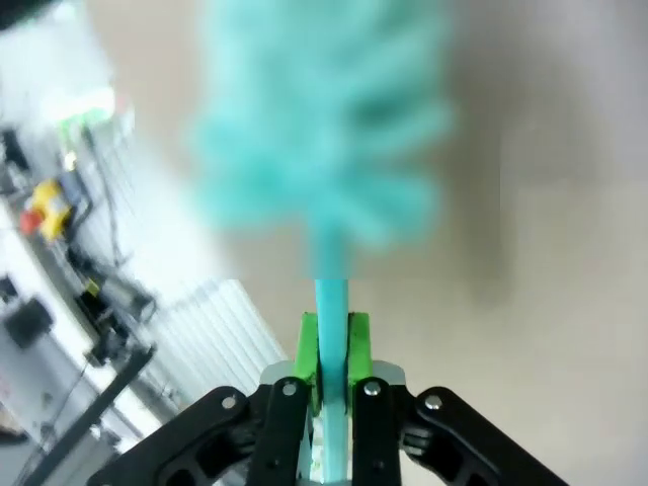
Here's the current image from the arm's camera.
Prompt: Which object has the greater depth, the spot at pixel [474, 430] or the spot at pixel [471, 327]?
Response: the spot at pixel [471, 327]

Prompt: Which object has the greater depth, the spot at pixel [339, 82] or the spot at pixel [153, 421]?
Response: the spot at pixel [153, 421]

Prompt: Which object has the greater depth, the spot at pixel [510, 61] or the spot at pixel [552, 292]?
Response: the spot at pixel [552, 292]

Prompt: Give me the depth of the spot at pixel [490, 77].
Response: 15.1 centimetres

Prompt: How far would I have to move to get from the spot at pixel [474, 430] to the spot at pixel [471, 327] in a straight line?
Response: 15.2 centimetres

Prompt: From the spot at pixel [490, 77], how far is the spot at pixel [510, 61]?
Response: 1.4 centimetres

